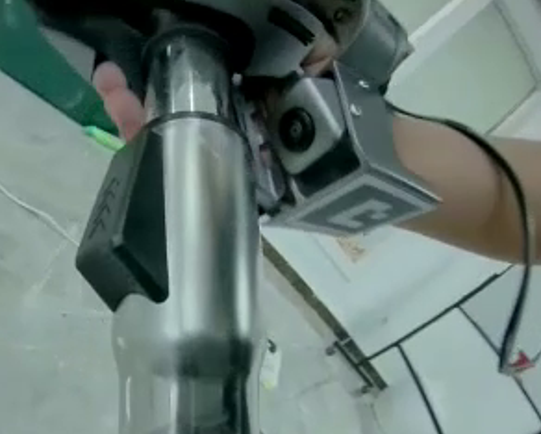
Tell me the distance between the camera and the spot at (332, 390).
A) 444.8 inches
B) 216.1 inches
C) 51.0 inches
D) 105.0 inches
Answer: C
What is the depth value of the spot at (65, 153)?
A) 15.4 inches
B) 33.7 inches
Answer: B
Check whether the distance from the camera to the spot at (73, 245) is below 44 inches.
A) Yes
B) No
Answer: A
For the spot at (325, 316) and the spot at (91, 102), how much farther from the camera is the first?
A) 88.5 inches
B) 19.6 inches
C) 41.7 inches
D) 9.3 inches
Answer: C
